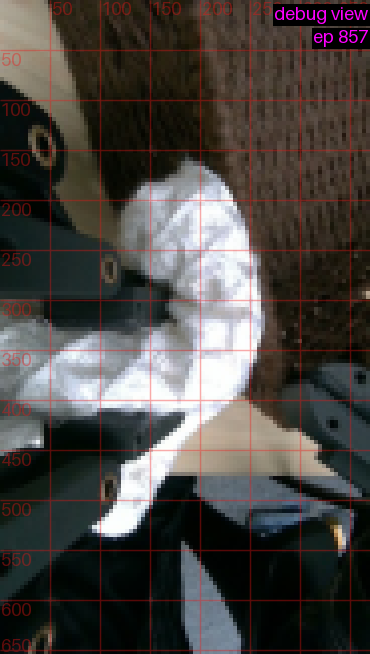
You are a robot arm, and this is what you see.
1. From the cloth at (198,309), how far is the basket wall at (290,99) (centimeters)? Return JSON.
{"answer_cm": 21.5}
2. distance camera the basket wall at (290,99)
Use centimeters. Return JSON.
{"answer_cm": 22.3}
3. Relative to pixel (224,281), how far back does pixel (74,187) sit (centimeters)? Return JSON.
{"answer_cm": 9.8}
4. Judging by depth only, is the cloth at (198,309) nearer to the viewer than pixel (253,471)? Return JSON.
{"answer": true}
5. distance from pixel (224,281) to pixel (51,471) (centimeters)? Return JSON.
{"answer_cm": 5.4}
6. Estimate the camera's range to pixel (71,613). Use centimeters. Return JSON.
{"answer_cm": 24.6}
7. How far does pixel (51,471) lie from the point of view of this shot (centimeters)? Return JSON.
{"answer_cm": 6.0}
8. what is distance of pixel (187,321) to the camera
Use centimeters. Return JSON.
{"answer_cm": 8.0}
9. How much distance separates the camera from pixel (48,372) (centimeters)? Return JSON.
{"answer_cm": 7.3}
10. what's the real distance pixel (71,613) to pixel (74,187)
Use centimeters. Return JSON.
{"answer_cm": 29.5}
